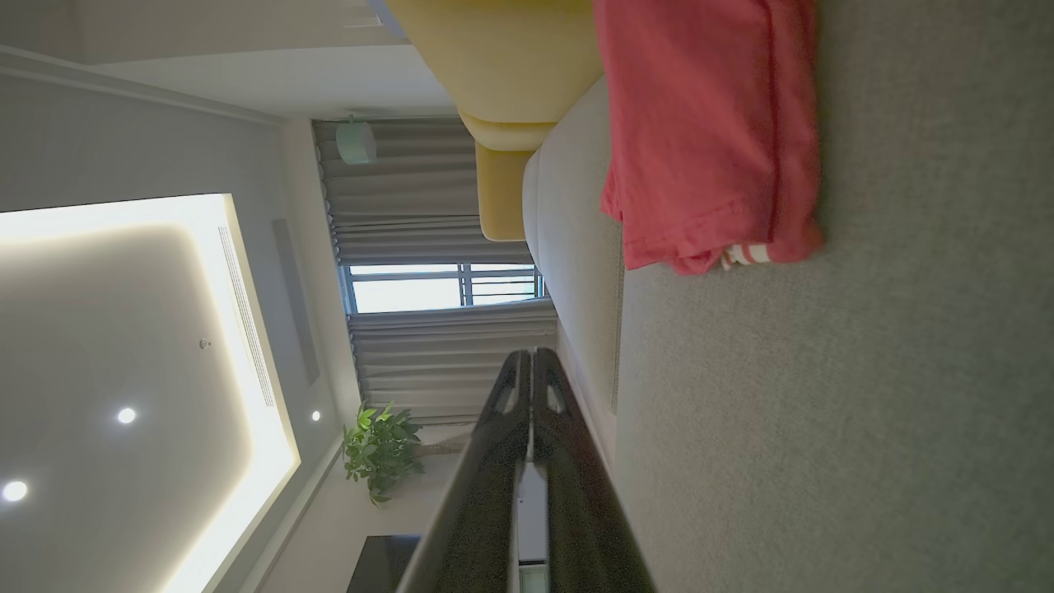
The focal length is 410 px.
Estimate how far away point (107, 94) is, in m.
1.80
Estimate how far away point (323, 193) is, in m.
3.43
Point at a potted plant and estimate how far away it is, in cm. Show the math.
Position in the image: (382, 441)
Endpoints: (344, 457), (416, 450)
Size in the image = √((416 - 344)² + (457 - 450)²) = 72 px
True size ≈ 60.1 cm
Depth = focal length × true size / size in the image = 410 × 60.1 / 72 = 342.2 cm
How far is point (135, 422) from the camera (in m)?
1.82
